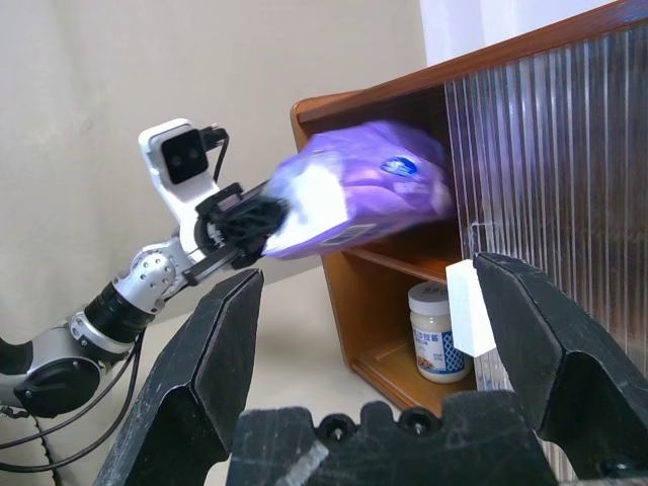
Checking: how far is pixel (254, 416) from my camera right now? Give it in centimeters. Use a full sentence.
The camera is separated from pixel (254, 416) by 6 centimeters.
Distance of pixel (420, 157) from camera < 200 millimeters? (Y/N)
N
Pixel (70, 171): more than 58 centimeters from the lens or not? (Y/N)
Y
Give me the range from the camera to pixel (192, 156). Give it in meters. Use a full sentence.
From the viewpoint of this photo, pixel (192, 156) is 0.33 meters away.
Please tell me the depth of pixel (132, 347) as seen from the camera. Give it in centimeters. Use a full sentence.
Seen from the camera, pixel (132, 347) lies at a depth of 39 centimeters.
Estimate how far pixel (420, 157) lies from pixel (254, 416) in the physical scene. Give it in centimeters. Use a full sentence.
The 3D distance between pixel (254, 416) and pixel (420, 157) comes to 26 centimeters.
